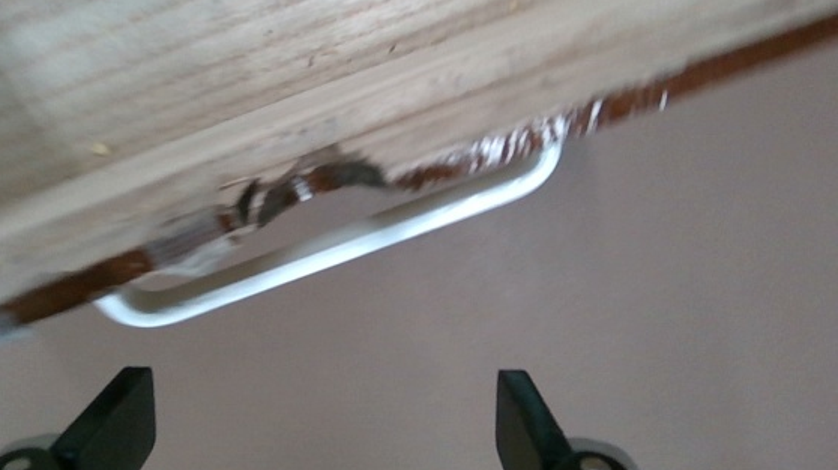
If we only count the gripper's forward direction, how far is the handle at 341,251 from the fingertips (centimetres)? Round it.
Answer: 7
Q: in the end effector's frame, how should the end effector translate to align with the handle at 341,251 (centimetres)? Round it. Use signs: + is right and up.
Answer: 0, 3
